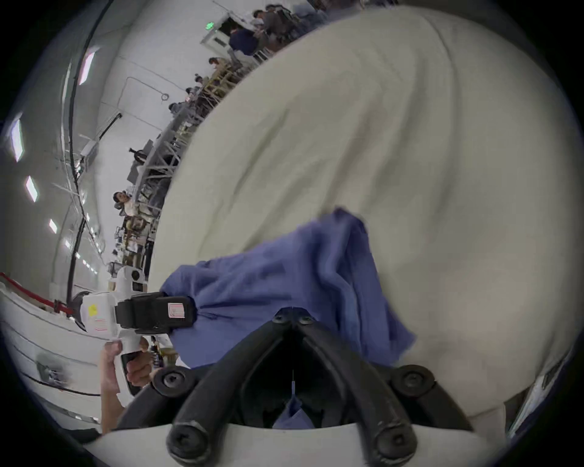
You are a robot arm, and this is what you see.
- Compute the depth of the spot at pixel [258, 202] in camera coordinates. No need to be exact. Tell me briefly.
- Close to 12 inches.
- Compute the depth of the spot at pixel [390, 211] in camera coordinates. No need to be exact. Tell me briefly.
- Close to 6 inches.
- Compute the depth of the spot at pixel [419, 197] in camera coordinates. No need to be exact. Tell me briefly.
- Close to 6 inches.
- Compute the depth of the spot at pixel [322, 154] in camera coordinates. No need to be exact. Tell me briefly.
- Close to 9 inches.
